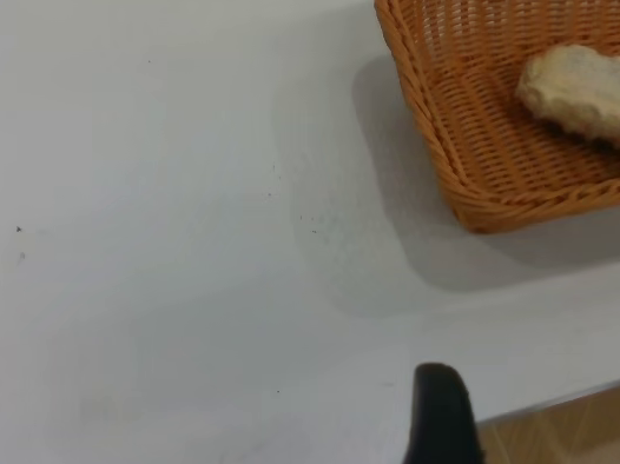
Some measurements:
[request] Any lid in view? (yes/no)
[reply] No.
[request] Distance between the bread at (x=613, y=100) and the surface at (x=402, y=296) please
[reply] 18.0 centimetres.
